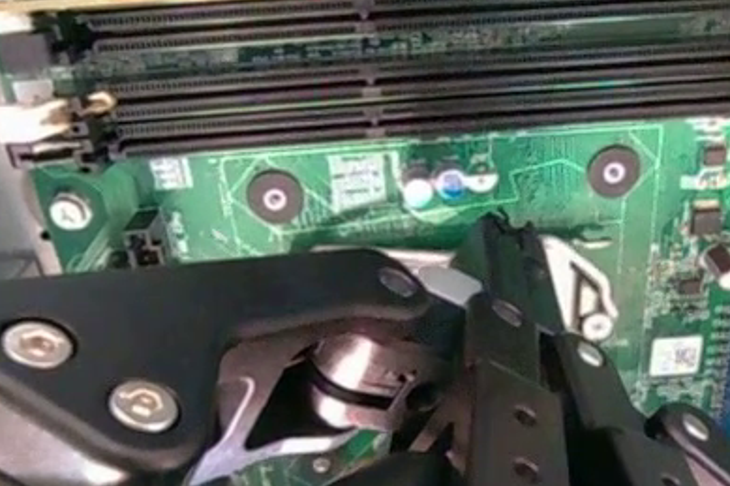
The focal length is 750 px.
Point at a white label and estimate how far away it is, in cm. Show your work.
Pixel: (676, 355)
Endpoints: (652, 356), (700, 356)
Apparent span = 700 - 652 = 48 px
Actual span ≈ 1.3 cm
Depth = focal length · actual span / apparent span = 750 · 1.3 / 48 = 20.3 cm
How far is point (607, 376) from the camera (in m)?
0.125
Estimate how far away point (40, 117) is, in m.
0.134
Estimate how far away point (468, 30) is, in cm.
14.7
